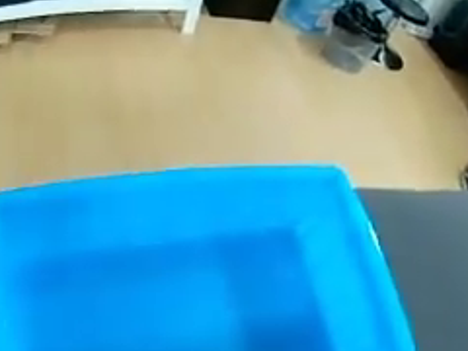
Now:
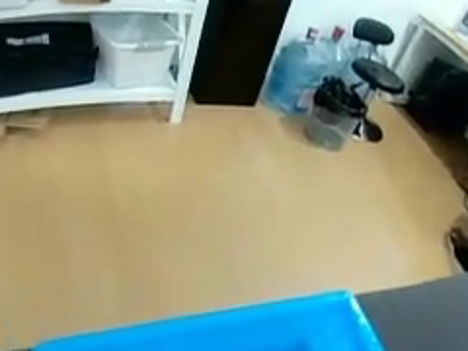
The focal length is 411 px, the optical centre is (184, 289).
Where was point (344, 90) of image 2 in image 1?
[365, 14]
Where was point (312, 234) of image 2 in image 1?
[322, 152]
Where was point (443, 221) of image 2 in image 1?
[459, 159]
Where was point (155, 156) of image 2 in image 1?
[164, 64]
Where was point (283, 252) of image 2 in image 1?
hidden
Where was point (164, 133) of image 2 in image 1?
[176, 42]
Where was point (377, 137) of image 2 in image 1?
[397, 66]
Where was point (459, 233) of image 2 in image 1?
out of view
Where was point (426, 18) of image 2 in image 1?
out of view
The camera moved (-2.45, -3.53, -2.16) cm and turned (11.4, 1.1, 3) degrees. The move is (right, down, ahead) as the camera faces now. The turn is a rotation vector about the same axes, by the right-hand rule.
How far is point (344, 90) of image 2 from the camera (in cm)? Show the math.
Match in image 1: (365, 14)
Lens distortion: too large to triangulate
Estimated depth ≈ 165.4 cm
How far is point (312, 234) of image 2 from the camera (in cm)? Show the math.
Match in image 1: (322, 152)
Lens distortion: too large to triangulate
Estimated depth ≈ 146.2 cm
